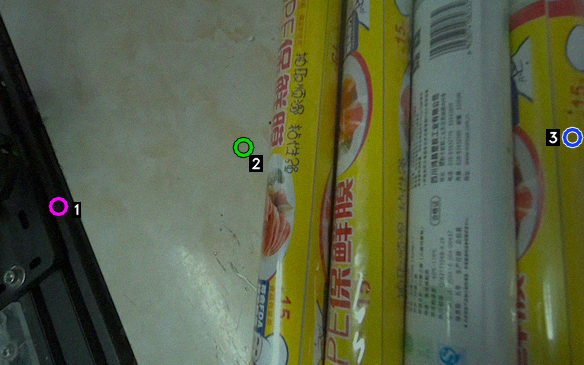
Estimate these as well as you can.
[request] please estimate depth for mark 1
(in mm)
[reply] 249mm
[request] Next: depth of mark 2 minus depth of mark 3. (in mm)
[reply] 71mm
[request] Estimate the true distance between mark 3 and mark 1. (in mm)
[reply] 331mm
